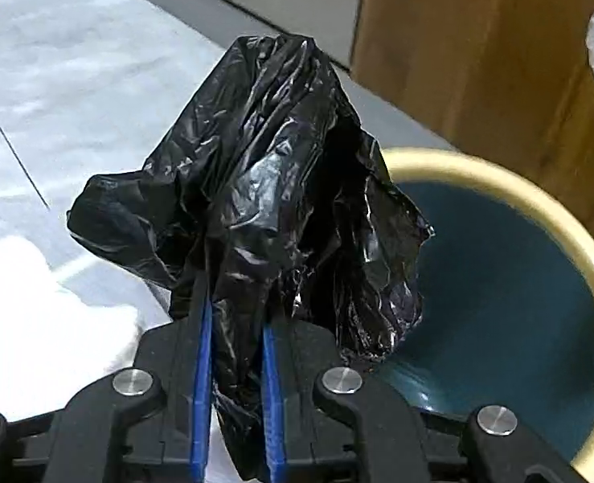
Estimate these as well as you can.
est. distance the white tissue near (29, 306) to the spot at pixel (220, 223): 9.0 inches
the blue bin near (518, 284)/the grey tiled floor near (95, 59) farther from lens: The grey tiled floor
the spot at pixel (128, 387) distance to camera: 3.0 inches
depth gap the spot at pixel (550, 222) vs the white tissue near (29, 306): 2.1 inches
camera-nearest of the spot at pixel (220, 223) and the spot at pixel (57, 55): The spot at pixel (220, 223)
